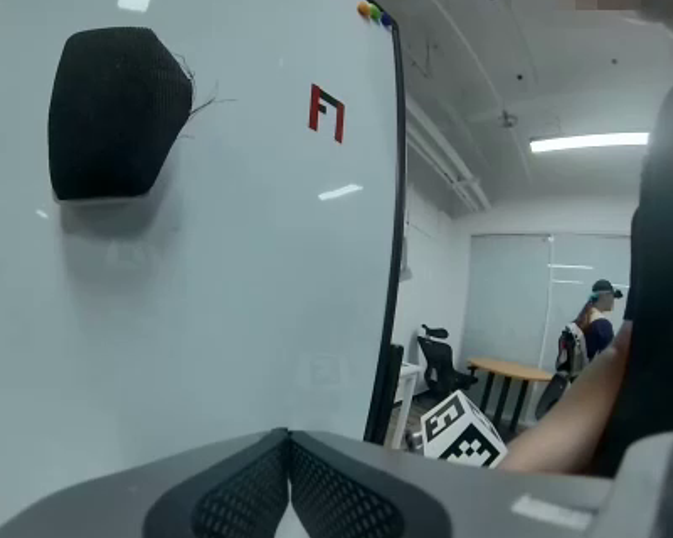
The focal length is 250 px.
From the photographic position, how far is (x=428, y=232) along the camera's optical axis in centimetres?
336.3

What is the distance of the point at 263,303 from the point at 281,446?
132mm

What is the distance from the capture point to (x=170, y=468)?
0.178 feet

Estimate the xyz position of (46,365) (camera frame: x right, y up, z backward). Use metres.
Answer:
(-0.173, -0.054, -0.084)

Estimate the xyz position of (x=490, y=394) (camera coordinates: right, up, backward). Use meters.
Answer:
(1.940, -1.437, -2.752)

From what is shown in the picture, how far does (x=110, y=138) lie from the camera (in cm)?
9.7

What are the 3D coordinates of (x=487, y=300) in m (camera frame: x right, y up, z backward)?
(2.167, -0.391, -3.513)

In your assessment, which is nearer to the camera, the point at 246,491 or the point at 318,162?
the point at 246,491

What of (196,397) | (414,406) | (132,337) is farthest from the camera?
(414,406)

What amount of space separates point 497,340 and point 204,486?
401.9cm

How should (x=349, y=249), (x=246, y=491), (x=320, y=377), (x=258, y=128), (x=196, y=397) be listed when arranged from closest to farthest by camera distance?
(x=246, y=491) < (x=196, y=397) < (x=258, y=128) < (x=320, y=377) < (x=349, y=249)

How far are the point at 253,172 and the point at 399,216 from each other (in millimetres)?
216

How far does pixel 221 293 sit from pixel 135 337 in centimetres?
7.0

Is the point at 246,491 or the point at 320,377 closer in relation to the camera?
the point at 246,491

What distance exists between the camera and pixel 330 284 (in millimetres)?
260

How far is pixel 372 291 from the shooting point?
311 mm

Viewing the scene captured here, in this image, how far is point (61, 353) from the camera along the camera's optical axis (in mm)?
92

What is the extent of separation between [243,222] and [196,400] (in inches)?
5.75

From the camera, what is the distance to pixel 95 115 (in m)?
0.09

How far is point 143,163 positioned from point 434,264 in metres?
3.65

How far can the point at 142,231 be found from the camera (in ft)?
0.45

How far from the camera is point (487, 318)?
344.4cm

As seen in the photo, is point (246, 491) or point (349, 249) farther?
point (349, 249)
